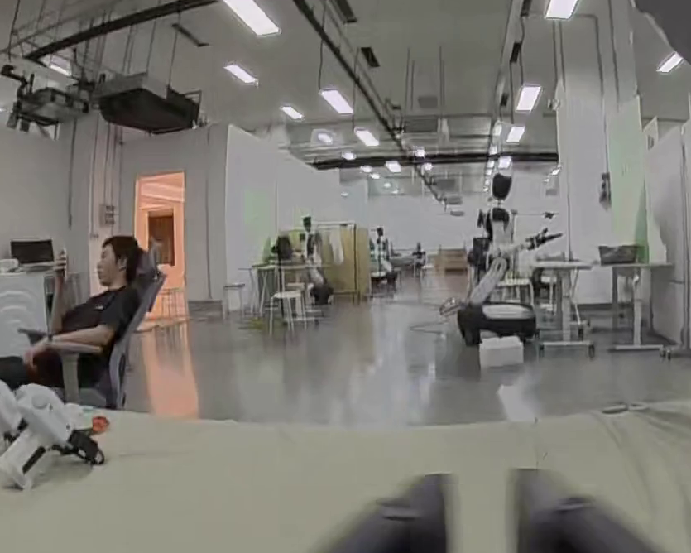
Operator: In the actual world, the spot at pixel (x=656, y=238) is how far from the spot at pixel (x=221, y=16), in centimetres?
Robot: 659.6 cm
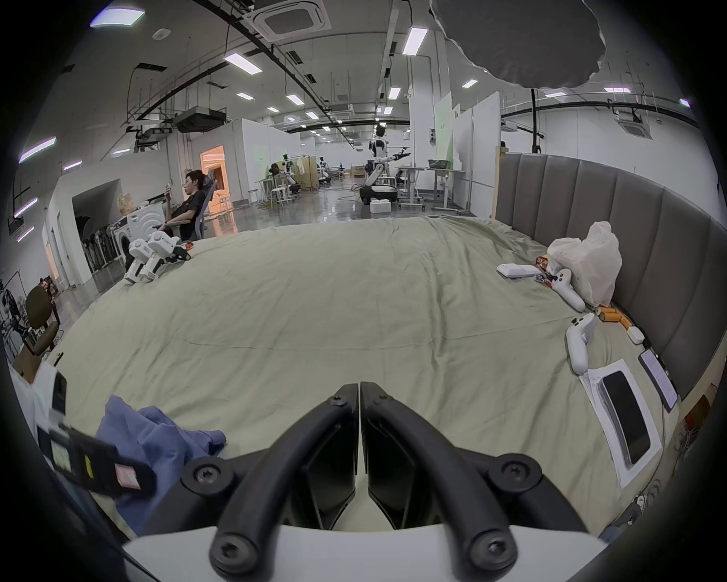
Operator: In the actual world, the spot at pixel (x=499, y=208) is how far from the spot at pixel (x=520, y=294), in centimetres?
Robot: 70.7 cm
